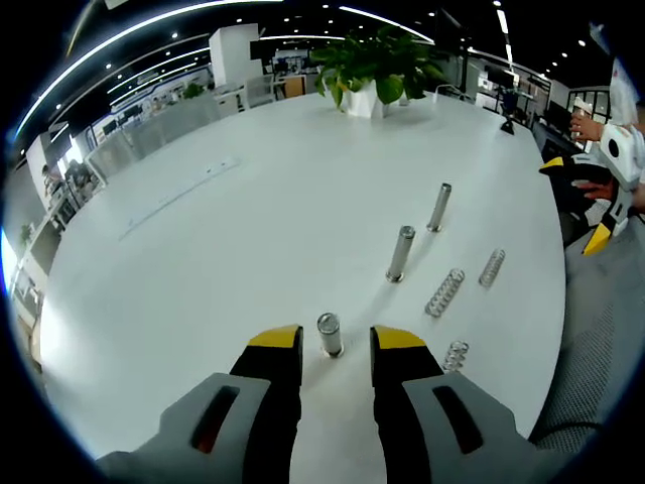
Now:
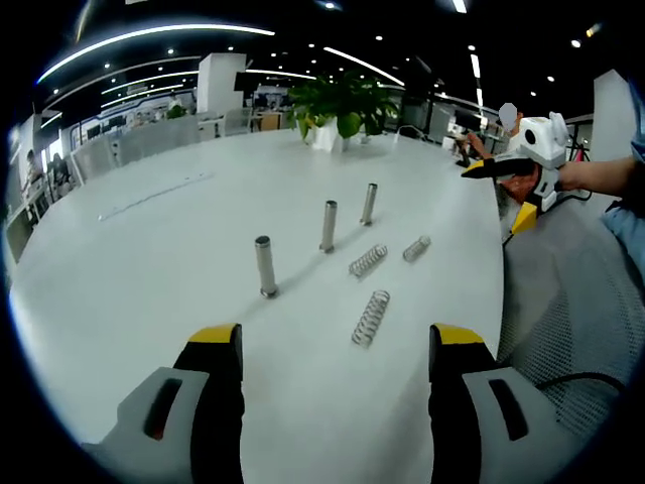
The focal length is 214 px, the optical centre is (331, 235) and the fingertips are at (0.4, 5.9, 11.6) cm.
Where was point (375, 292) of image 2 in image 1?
[454, 343]
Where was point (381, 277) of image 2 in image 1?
[458, 314]
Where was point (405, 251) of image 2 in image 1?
[482, 275]
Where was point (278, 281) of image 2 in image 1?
[342, 332]
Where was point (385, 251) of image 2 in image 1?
[462, 278]
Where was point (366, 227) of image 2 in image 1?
[433, 234]
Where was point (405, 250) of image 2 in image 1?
[482, 273]
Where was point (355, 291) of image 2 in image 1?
[431, 340]
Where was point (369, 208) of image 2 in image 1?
[439, 213]
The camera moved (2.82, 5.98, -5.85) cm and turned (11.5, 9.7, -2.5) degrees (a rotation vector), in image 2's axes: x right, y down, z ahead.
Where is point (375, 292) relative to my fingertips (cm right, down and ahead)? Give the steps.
Same point in image 1: (454, 343)
Lens distortion: too large to triangulate
Depth ≈ 19.1 cm
Right of the camera ≈ 4.1 cm
Down from the camera ≈ 5.4 cm
Offset = (right, down, depth) - fingertips = (4.1, 5.4, 19.1) - (0.4, 5.9, 11.6) = (3.7, -0.5, 7.5) cm
Would closing now pinch that exact spot? no
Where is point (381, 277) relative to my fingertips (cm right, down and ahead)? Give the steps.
Same point in image 1: (458, 314)
Lens distortion: too large to triangulate
Depth ≈ 21.0 cm
Right of the camera ≈ 5.1 cm
Down from the camera ≈ 4.3 cm
Offset = (right, down, depth) - fingertips = (5.1, 4.3, 21.0) - (0.4, 5.9, 11.6) = (4.7, -1.6, 9.4) cm
Would closing now pinch that exact spot? no
